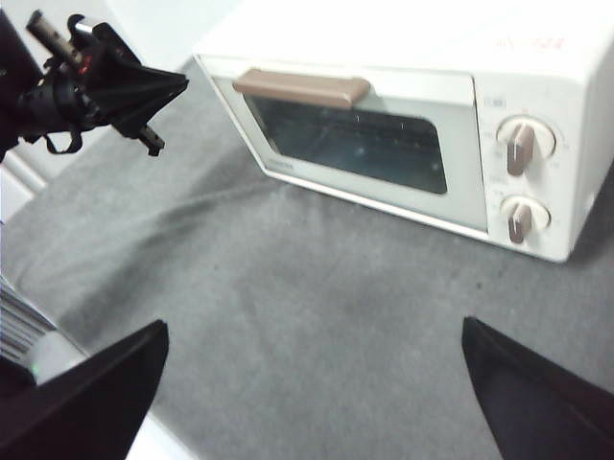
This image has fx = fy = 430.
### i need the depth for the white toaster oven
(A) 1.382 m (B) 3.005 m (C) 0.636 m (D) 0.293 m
D

